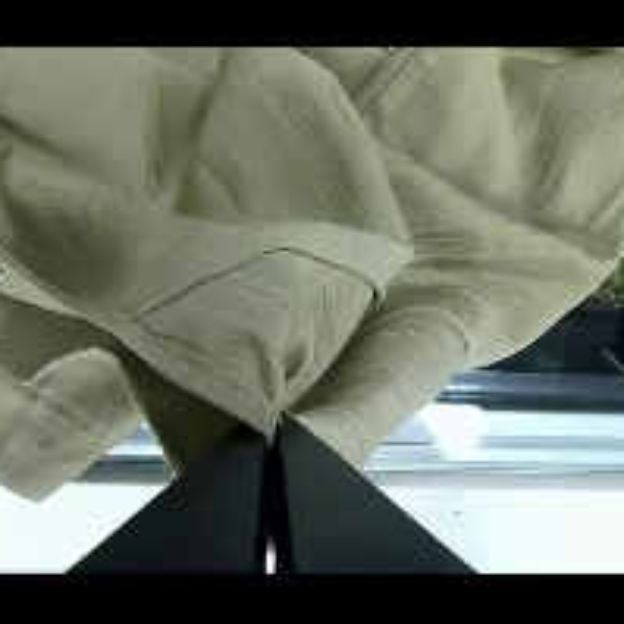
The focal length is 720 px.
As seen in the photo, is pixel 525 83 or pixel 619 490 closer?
pixel 525 83

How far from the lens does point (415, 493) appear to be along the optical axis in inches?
16.05

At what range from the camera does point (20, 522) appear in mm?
395

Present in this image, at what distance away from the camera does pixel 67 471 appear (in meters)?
0.370

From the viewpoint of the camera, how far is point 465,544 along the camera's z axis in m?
0.422

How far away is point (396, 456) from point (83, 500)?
178mm

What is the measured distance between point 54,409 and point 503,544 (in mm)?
267

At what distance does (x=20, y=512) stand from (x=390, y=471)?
0.211 metres

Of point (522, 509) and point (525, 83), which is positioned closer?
point (525, 83)

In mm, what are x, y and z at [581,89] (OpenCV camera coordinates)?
(107, -88, 300)

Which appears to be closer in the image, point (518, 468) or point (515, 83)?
point (515, 83)

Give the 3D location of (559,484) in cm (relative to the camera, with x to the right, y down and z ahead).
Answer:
(14.0, 9.8, 41.3)

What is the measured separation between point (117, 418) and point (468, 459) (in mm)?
194

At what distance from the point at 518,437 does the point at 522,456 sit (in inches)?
0.49

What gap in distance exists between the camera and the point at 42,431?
0.364 metres

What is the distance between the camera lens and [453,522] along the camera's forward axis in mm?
416

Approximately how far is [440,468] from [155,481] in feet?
0.524

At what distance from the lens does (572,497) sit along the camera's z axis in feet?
1.366

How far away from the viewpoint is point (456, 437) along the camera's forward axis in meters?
0.398

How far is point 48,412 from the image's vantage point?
14.26 inches

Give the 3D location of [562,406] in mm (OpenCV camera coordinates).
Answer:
(136, 51, 397)
